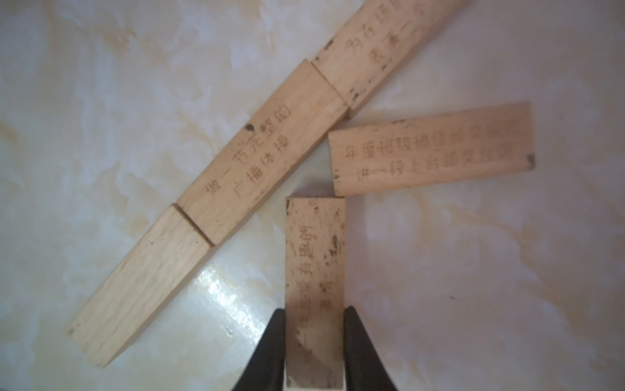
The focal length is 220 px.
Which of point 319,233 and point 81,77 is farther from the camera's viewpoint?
point 81,77

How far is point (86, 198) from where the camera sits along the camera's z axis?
108mm

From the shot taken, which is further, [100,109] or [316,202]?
[100,109]

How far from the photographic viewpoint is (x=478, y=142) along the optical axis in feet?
0.27

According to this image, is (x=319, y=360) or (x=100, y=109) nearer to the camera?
(x=319, y=360)

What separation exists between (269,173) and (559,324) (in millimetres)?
142

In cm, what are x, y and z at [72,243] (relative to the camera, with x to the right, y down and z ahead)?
(-12.0, 2.3, 11.0)

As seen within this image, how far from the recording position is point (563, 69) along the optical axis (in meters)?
0.09

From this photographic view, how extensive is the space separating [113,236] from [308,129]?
0.11 metres

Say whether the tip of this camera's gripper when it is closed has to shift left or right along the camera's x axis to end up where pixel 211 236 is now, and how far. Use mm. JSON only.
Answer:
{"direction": "left", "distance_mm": 42}

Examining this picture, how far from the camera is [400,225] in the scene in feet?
0.33

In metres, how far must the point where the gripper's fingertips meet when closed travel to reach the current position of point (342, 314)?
0.02

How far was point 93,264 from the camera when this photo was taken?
0.11 meters

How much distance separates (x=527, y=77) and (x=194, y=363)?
19.5 cm

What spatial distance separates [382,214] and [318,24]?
8.4 centimetres

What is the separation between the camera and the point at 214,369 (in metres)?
0.11

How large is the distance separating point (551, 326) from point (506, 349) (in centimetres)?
2.2

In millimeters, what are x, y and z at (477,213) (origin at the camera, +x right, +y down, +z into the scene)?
(74, 7, 97)

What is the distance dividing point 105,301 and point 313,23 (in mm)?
147

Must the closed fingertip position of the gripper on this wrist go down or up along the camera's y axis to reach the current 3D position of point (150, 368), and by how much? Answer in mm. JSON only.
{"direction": "down", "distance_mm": 31}

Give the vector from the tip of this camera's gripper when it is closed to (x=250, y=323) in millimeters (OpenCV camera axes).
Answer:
(-29, 7, 11)

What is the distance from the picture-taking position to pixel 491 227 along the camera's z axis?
9.7cm

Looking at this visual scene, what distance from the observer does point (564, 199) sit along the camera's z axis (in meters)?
0.09

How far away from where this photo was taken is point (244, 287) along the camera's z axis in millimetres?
105

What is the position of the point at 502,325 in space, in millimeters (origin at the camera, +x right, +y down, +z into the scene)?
(88, 55, 99)
